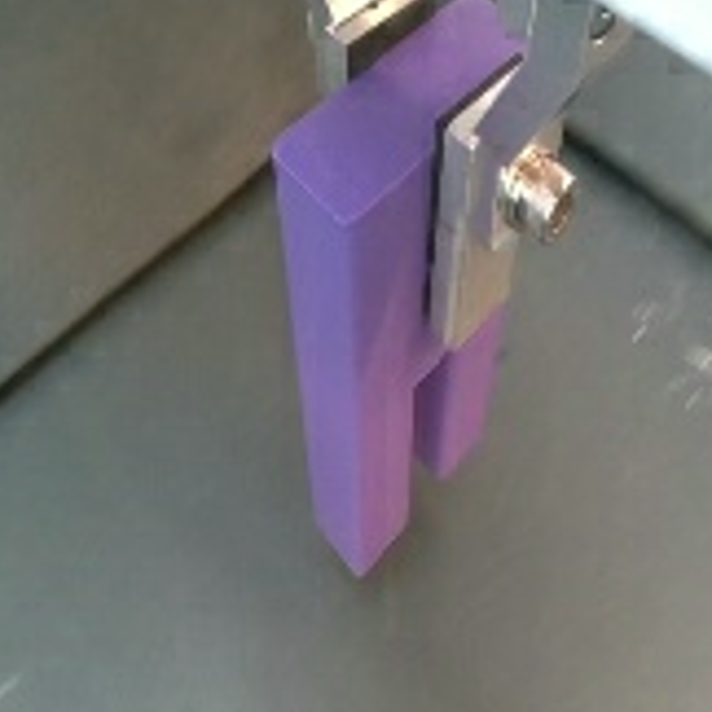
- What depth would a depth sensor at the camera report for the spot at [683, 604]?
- Close to 8.3 in.
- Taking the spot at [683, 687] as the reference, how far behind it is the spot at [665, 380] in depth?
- 2.1 in behind.
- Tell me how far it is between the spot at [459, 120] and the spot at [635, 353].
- ~6.4 in
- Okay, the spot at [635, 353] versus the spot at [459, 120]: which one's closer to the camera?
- It looks like the spot at [459, 120] is nearer.
